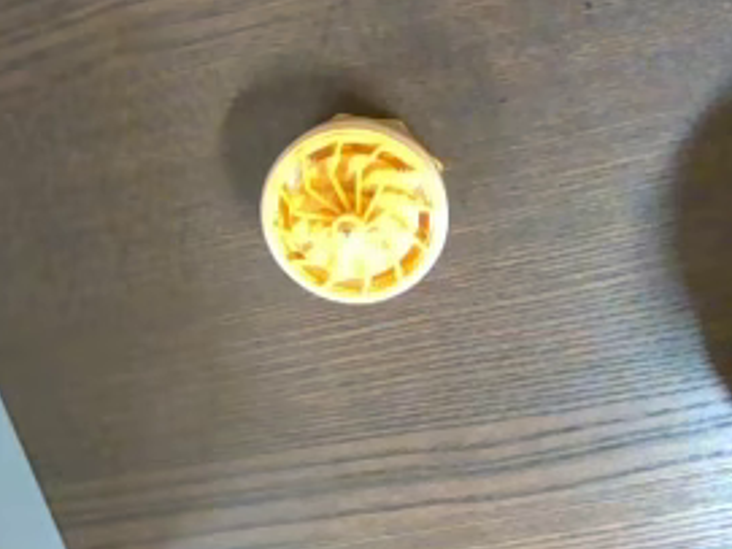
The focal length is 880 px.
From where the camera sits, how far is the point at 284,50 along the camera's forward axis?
0.833 ft

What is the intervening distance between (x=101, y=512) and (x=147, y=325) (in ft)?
0.247

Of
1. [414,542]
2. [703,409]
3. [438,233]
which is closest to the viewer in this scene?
[438,233]

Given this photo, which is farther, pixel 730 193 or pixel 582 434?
pixel 582 434

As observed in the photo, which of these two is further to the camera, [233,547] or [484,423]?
[233,547]

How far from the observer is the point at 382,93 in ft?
0.838

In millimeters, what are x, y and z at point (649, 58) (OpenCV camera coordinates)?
(81, -62, 244)

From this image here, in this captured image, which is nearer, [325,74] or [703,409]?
[325,74]

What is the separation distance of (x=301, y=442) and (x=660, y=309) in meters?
0.124

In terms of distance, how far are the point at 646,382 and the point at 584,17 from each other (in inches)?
4.54

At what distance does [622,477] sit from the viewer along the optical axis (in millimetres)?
291

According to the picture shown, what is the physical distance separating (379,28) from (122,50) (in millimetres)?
77

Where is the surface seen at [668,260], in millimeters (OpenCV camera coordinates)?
(92, -4, 264)

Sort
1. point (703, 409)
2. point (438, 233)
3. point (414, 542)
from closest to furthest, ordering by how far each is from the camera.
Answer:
point (438, 233) < point (703, 409) < point (414, 542)

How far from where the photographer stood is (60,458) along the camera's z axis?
0.310 meters

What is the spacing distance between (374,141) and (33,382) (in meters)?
0.150

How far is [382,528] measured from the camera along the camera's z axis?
0.306 m

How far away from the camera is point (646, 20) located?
0.791ft

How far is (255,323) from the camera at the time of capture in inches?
11.21

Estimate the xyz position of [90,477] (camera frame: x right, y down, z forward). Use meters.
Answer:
(-0.096, 0.070, 0.311)

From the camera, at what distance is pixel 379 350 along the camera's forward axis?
284 millimetres

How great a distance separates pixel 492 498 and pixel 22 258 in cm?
17.3

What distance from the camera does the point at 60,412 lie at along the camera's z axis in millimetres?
303
